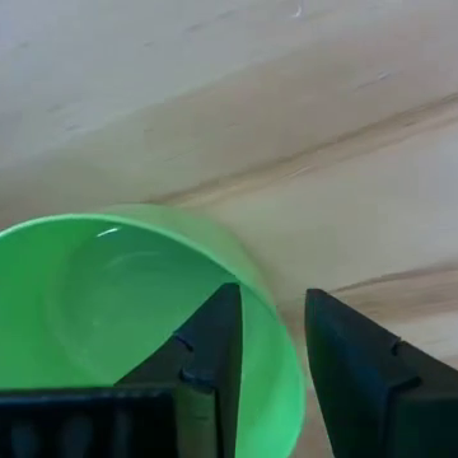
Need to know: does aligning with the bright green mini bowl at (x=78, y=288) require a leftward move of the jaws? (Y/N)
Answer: Y
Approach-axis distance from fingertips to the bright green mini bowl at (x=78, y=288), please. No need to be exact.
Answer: 5 centimeters
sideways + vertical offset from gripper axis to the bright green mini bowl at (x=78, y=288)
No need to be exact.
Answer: left by 7 centimeters, then down by 2 centimeters
